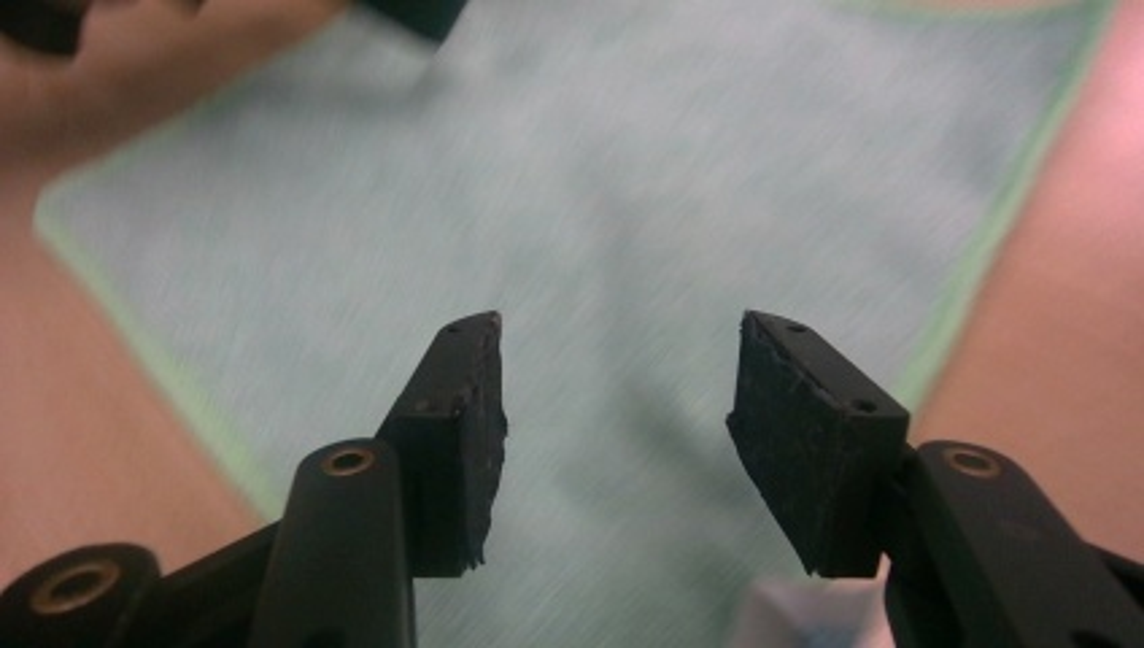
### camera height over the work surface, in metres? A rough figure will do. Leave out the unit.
0.12

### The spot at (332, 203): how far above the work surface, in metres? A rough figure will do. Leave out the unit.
0.00

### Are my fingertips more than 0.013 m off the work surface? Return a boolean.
true

